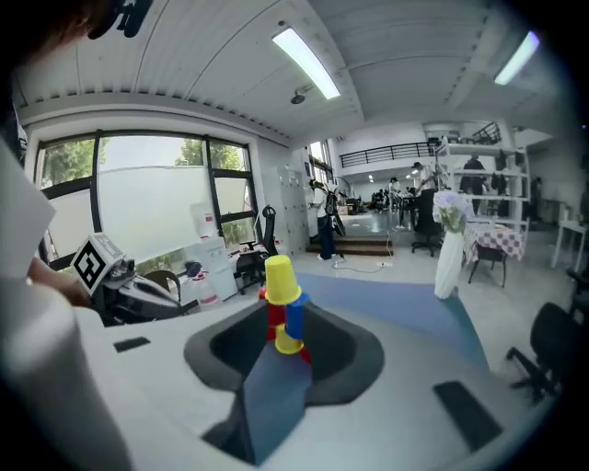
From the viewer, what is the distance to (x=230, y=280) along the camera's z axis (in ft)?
5.870

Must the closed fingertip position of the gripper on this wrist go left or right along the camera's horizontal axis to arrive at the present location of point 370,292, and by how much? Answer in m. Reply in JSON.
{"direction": "right", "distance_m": 0.305}

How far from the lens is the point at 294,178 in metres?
2.766

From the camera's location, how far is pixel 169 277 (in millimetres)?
1241

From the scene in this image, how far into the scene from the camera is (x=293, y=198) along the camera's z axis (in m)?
2.725

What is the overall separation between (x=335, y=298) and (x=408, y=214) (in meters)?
4.494

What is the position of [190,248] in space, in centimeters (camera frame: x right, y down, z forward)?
(-155.5, 22.0, 201.3)

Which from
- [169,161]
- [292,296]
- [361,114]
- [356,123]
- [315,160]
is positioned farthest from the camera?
[315,160]

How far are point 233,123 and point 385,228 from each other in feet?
13.296

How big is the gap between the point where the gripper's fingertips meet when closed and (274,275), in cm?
13.7

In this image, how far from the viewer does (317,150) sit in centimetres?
526.9

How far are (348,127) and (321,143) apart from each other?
3.569 m

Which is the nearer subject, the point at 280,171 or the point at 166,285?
the point at 166,285

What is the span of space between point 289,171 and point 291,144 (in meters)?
1.389

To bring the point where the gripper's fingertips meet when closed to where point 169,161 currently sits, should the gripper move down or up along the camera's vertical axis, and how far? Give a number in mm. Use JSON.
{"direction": "up", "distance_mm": 1181}

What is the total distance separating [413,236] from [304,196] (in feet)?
8.673

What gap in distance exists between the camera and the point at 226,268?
175.6cm

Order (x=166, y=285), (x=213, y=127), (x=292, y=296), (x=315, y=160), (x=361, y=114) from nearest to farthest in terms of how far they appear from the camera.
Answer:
(x=292, y=296), (x=166, y=285), (x=213, y=127), (x=361, y=114), (x=315, y=160)

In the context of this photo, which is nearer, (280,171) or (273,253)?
(273,253)

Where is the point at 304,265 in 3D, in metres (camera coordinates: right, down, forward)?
(0.323, 0.546, 2.476)

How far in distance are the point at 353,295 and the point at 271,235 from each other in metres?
1.337

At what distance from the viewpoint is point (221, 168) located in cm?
230.5

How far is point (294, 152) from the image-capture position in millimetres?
3601

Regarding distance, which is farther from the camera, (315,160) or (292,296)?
(315,160)

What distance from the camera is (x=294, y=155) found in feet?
11.801

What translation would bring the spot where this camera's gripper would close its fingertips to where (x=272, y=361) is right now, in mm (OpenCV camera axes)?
(-24, 241, 150)

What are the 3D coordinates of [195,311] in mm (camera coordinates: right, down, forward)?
(-1192, 1002, 1507)
